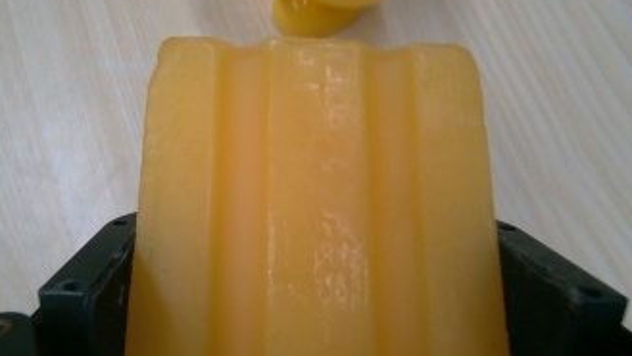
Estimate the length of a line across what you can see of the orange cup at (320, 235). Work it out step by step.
Actual size ~ 6.7 cm
Endpoints: (137, 235), (496, 235)
Size in the image = 496 - 137 = 359 px
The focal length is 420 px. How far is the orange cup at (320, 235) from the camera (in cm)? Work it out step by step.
Distance = focal length * actual size / size in the image = 420 * 6.7 / 359 = 7.8 cm
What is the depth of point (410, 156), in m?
0.080
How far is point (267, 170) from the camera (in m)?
0.078
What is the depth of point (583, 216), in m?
0.169
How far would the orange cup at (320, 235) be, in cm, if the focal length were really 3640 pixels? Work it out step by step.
Distance = focal length * actual size / size in the image = 3640 * 6.7 / 359 = 67.9 cm
